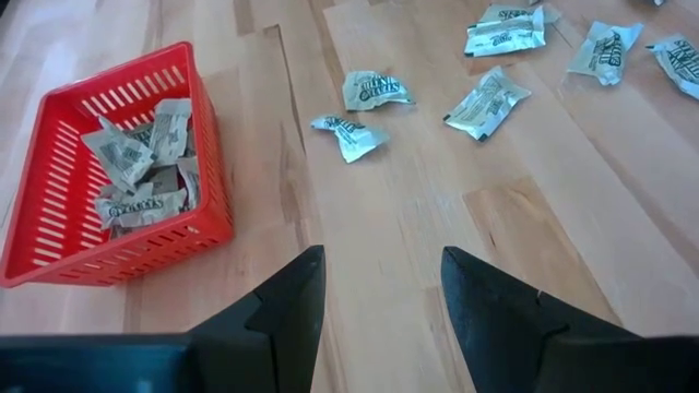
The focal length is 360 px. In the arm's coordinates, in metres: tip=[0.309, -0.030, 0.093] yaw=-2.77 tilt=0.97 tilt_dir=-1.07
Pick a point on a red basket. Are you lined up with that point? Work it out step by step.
Red basket: pixel (66, 228)
Going straight down, the gripper lands at: (404, 334)
Offset right in the picture ~ -0.198 m
Offset up in the picture ~ 0.061 m
Picture right, in the arm's axes = (cos(yaw), sin(yaw)) = (cos(-2.77), sin(-2.77)) = (-0.932, -0.363)
Picture up, in the arm's axes = (-sin(yaw), cos(yaw)) = (0.363, -0.932)
Move = offset right * picture right + offset up * picture up = -0.198 * (-0.932, -0.363) + 0.061 * (0.363, -0.932) = (0.207, 0.015) m
New position = tip + move = (0.309, -0.030) + (0.207, 0.015) = (0.516, -0.015) m
Distance to move = sqrt(0.207**2 + 0.015**2) = 0.208 m
Lined up (within 0.02 m)? 0.208 >= 0.02, so no
